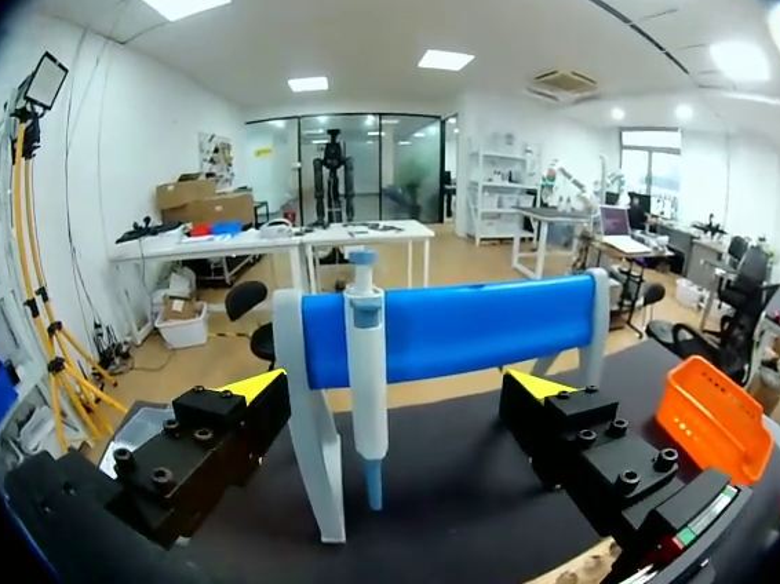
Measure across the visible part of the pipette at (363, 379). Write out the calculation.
Real size ≈ 2.4 cm
Endpoints: (349, 380), (387, 378)
Size in pixels = √((387 − 349)² + (380 − 378)²) = 38 px
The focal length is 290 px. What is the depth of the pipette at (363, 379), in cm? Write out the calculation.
Distance from the camera = focal length × real size ÷ size in pixels = 290 × 2.4 ÷ 38 = 18.3 cm
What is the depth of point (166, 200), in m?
2.206
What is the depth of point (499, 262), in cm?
356.6
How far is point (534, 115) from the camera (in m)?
4.117
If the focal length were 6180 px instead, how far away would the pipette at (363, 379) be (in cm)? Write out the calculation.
Distance from the camera = focal length × real size ÷ size in pixels = 6180 × 2.4 ÷ 38 = 390.3 cm
